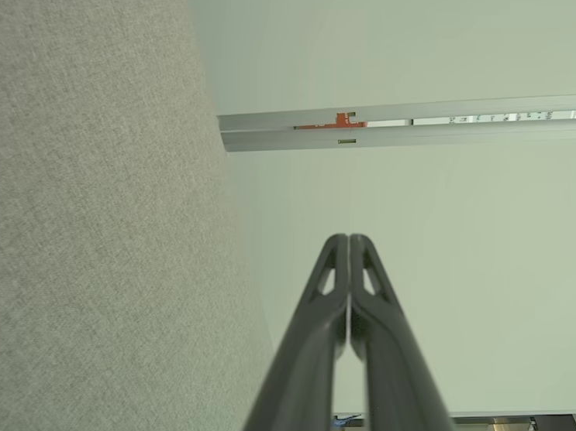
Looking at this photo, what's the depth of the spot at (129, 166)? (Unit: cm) 25.0 cm, roughly.
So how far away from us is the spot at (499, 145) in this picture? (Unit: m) 0.699 m.
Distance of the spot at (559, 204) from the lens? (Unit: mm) I'd estimate 743 mm.
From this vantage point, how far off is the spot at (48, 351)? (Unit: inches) It's 7.3 in away.
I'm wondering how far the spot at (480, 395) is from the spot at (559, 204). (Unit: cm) About 71.4 cm, straight-line.
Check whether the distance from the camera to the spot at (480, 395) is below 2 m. yep
